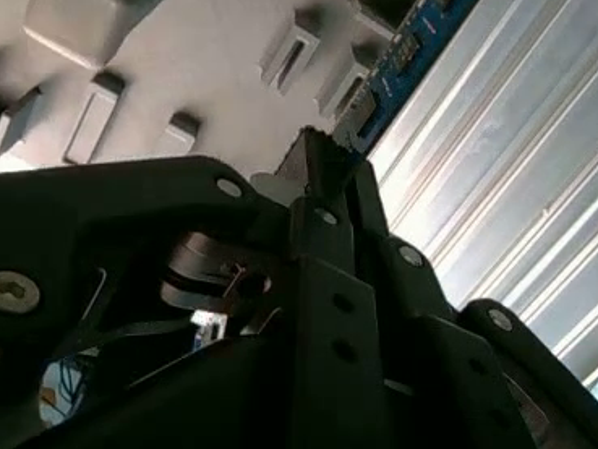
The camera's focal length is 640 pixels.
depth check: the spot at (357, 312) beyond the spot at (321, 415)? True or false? true
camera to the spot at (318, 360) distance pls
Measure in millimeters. 83 mm
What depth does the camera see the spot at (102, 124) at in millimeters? 356 mm
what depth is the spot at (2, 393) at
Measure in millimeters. 74 mm
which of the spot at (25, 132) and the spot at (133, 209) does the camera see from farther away the spot at (25, 132)
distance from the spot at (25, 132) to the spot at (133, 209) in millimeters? 305 mm
